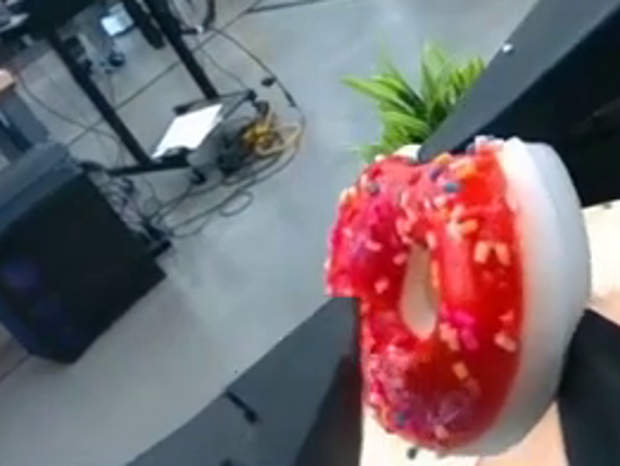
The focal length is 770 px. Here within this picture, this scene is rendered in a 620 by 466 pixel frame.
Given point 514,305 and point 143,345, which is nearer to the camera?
point 514,305

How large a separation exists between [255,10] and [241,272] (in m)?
2.86

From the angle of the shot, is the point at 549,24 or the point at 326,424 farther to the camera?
the point at 549,24

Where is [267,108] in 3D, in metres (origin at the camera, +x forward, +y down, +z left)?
(3.548, -0.573, 0.187)

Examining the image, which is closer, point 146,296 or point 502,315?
point 502,315

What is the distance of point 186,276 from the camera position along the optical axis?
2857 mm

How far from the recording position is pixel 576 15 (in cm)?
10.0

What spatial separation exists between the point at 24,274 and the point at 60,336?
0.24 metres

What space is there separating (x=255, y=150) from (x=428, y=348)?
3380mm

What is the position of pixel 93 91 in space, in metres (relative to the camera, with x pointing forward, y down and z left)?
(3.531, -0.634, 0.952)

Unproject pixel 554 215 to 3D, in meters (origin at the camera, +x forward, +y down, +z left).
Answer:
(0.090, -0.002, -0.029)

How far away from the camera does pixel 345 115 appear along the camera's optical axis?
3.31 metres

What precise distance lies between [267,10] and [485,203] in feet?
16.75

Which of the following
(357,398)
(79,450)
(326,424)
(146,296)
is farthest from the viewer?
(146,296)

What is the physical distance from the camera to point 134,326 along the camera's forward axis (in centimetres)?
275.3

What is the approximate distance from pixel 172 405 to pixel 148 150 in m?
1.64

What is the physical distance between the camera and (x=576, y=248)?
0.09m

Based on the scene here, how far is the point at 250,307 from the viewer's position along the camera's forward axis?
96.89 inches

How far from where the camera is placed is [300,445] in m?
0.07

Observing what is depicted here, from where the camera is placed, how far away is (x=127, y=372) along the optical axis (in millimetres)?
2524

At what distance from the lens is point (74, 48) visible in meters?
3.54

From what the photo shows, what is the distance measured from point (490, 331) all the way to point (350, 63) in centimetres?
374.4

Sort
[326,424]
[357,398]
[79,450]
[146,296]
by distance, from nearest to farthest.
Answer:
[326,424] → [357,398] → [79,450] → [146,296]
